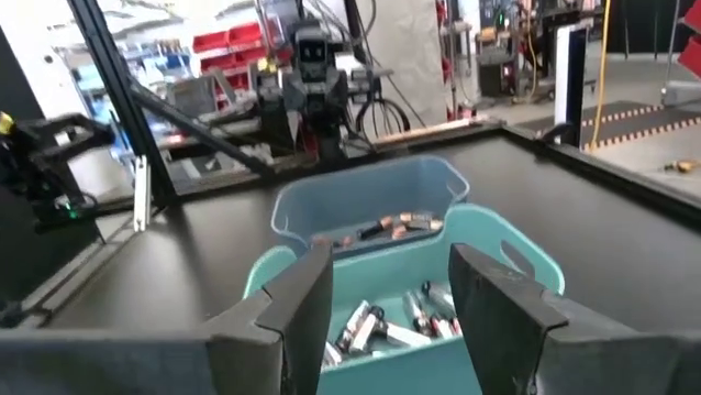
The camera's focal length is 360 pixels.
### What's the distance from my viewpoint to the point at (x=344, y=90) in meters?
About 0.564 m.

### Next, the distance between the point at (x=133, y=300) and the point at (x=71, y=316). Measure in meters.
That's roughly 0.072 m.

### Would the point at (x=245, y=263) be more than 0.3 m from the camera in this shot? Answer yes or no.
Yes

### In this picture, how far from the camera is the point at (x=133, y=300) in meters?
Depth: 0.423 m.

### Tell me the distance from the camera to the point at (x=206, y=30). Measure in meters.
The depth is 2.856 m.

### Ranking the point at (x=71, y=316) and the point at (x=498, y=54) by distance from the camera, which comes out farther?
The point at (x=498, y=54), it's more distant.

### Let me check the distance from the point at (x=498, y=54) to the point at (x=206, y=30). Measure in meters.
2.951 m

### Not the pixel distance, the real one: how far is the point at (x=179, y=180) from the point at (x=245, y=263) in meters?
Estimated: 0.463 m.

